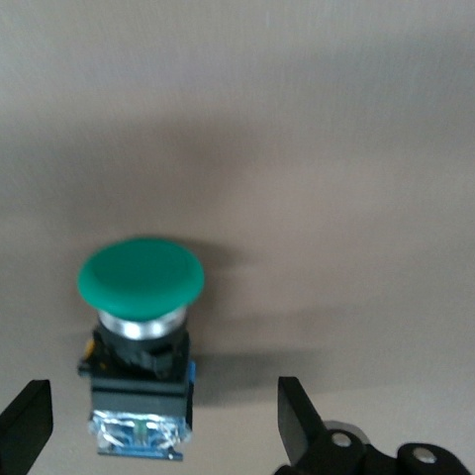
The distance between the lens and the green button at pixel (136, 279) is 11.7 cm.
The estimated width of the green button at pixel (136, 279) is 3.8 cm.
